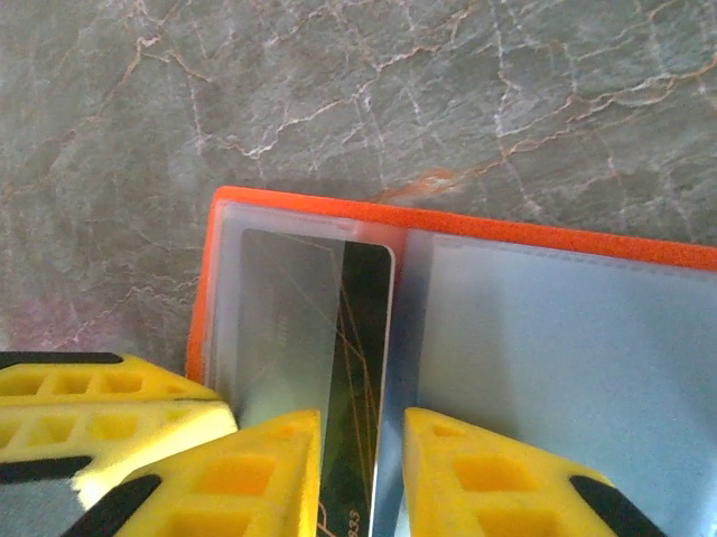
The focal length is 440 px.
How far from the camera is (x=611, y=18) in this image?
8.2cm

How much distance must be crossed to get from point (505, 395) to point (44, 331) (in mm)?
211

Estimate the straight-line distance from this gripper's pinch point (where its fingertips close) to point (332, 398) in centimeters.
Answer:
1.2

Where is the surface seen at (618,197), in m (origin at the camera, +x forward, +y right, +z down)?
(0.081, 0.048, -0.013)

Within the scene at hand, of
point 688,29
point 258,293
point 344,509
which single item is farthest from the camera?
point 258,293

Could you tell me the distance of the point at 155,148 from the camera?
156mm

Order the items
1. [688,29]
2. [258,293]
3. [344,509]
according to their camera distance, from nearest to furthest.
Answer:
[688,29] → [344,509] → [258,293]

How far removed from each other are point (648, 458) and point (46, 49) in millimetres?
266

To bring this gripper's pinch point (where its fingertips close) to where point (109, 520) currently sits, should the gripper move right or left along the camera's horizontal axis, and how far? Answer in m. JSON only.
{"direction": "left", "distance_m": 0.032}

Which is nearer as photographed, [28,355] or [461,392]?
[461,392]

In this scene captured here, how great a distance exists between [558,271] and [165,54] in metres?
0.148

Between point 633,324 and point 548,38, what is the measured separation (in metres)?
0.058

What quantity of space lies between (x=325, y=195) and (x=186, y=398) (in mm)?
67

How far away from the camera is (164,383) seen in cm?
12.3

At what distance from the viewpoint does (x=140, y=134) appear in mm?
161

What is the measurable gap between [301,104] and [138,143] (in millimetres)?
78

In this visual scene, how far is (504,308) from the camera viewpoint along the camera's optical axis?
0.085 meters

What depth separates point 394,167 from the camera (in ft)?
0.347

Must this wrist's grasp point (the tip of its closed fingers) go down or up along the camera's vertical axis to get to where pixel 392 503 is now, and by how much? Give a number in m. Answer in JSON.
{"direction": "down", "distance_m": 0.017}

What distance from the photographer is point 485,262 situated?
0.088 m

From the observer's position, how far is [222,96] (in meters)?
0.138

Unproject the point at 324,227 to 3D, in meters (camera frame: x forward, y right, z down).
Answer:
(0.108, -0.010, -0.009)

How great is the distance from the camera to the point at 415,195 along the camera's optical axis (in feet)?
0.338

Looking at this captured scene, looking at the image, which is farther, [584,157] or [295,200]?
[295,200]

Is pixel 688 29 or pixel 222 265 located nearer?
pixel 688 29

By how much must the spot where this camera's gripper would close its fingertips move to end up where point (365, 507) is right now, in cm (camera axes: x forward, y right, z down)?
(0.3, 0.0, 1.9)

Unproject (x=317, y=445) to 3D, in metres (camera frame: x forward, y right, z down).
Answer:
(0.086, -0.009, 0.036)
